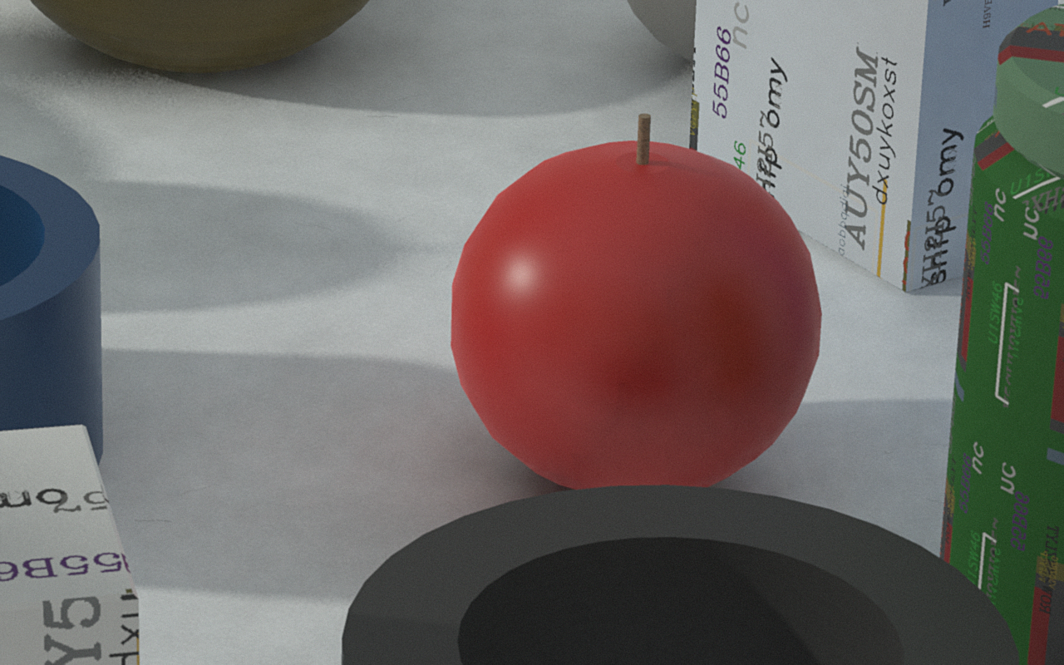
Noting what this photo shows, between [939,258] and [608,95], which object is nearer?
[939,258]

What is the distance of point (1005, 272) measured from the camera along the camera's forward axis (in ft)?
2.510

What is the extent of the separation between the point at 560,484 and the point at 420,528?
30 mm

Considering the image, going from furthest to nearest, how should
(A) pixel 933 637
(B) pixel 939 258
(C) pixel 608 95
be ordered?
(C) pixel 608 95 > (B) pixel 939 258 > (A) pixel 933 637

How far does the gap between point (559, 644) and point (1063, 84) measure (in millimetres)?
134

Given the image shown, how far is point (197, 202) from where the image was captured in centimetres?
99.8

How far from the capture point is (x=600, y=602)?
76.4 centimetres

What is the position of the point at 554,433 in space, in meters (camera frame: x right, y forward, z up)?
(0.004, 0.845, -0.020)

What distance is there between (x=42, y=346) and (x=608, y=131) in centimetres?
23.7

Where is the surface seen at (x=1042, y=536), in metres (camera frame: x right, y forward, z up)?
(0.093, 0.777, -0.037)

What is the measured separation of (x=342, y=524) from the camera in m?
0.860

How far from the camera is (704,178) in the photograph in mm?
852

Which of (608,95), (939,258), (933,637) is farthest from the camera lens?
(608,95)

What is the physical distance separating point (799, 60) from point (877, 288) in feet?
0.184

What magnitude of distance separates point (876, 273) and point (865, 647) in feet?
0.772

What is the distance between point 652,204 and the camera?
841 millimetres

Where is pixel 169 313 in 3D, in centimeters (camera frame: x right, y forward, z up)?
(-8.0, 94.4, 0.4)

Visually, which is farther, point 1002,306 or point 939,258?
point 939,258

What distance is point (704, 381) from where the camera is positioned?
2.743 feet

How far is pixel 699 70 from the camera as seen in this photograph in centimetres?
101.0

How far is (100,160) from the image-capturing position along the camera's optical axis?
3.338 ft

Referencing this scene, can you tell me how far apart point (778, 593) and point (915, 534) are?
11.0 centimetres
